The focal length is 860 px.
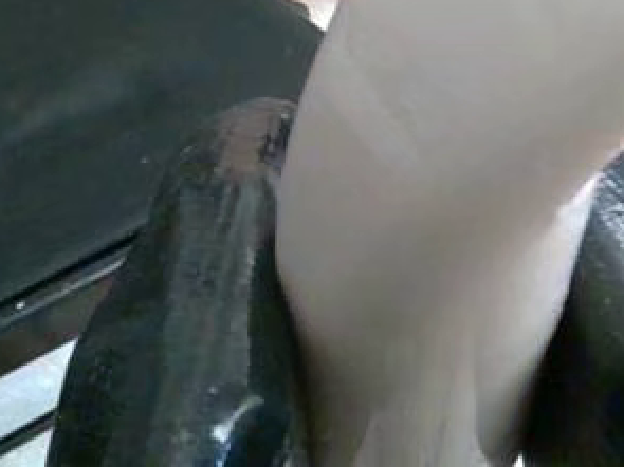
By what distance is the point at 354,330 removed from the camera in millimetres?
62

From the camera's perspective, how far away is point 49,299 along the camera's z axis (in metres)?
0.457

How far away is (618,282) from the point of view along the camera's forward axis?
62 millimetres

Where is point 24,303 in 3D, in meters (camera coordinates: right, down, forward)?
(-0.152, 0.036, 0.453)

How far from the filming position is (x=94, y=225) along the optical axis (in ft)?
1.567

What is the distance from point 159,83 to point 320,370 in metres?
0.520

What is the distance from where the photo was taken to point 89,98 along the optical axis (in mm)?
549

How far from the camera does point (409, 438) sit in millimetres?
68

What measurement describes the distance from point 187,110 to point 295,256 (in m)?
0.493

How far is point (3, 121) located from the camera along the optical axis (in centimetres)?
52.9

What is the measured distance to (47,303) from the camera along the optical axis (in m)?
0.457

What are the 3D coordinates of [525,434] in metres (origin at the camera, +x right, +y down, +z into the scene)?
(0.018, 0.017, 0.074)

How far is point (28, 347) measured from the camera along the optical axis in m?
0.464

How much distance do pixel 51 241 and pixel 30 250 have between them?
0.012 meters

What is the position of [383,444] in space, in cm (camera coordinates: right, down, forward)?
(0.6, 1.6, 6.9)
